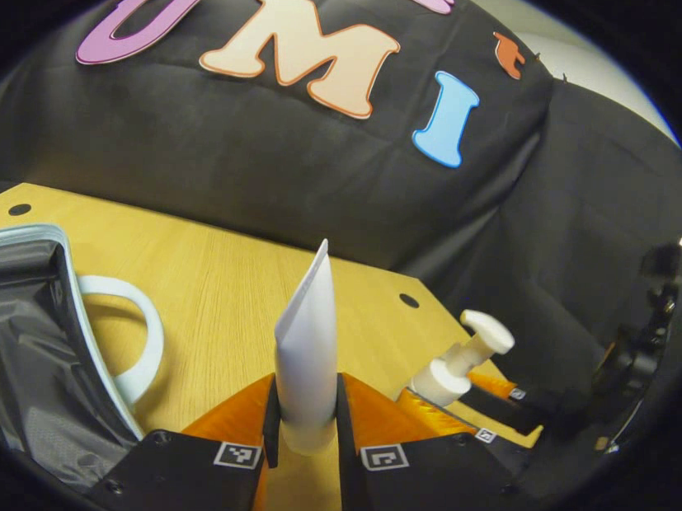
If you moved straight from the lens to each object at the same pace, which trip, to the white tube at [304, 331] or the white handle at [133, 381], would be quicker?
1) the white tube 2) the white handle
1
To keep a tool well away from the white handle, on which side of the white tube should it wait, right or left in the image?
1) left 2) right
2
From the camera's view, to catch the white handle before it topples sideways into the white tube, put the support on its left or right side?
1) right 2) left
1
If a point cloud filter discards everything nearer than a cutoff distance, which of the white handle or the white tube could survive while the other is cut?
1) the white handle 2) the white tube
1
